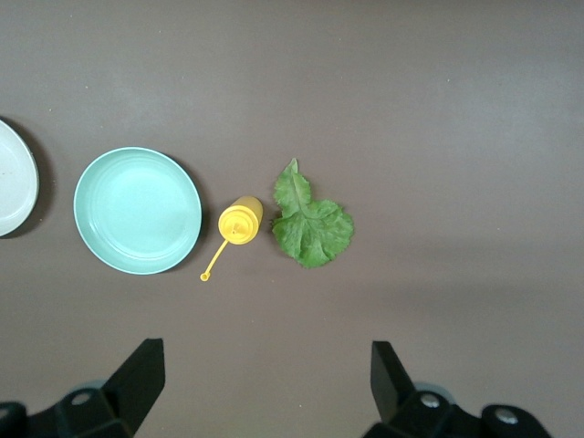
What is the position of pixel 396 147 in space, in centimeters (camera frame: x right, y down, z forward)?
(15.6, -11.2, 53.8)

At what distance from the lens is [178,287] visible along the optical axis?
1.925ft

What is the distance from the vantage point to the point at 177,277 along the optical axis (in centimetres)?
58.4

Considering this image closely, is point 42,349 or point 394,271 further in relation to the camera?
point 42,349

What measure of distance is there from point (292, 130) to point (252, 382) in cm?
43.4

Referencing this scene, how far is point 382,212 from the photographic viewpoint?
21.90 inches

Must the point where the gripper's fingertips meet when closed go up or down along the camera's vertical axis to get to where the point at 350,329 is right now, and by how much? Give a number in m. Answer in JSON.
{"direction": "down", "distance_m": 0.124}

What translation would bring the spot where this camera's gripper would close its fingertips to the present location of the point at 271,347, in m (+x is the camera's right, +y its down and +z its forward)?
(-0.028, 0.156, 0.437)

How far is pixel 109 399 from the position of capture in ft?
0.367

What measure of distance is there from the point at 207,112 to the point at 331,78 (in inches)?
7.62

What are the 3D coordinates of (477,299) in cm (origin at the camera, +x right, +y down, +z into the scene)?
(30.2, 13.0, 57.7)

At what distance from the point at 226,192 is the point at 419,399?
48.5 centimetres

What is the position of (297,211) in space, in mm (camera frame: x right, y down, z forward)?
(4, -14, 546)

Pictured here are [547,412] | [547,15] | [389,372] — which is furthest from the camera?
[547,412]

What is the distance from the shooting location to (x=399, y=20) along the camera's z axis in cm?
50.7

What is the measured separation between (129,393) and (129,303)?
0.532 metres

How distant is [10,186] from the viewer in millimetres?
542

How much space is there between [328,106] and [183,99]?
0.220 meters

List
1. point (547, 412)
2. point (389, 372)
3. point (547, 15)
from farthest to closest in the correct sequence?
point (547, 412) → point (547, 15) → point (389, 372)

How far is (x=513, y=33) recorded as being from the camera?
1.659ft

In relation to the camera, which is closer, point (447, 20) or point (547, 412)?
point (447, 20)

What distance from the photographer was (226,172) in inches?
21.73

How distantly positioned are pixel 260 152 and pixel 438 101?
278mm

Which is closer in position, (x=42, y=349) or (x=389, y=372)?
(x=389, y=372)

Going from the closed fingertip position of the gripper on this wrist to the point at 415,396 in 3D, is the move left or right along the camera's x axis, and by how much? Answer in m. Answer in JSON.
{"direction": "right", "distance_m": 0.048}

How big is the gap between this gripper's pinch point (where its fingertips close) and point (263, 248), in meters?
0.410

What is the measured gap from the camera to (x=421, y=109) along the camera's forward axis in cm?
52.7
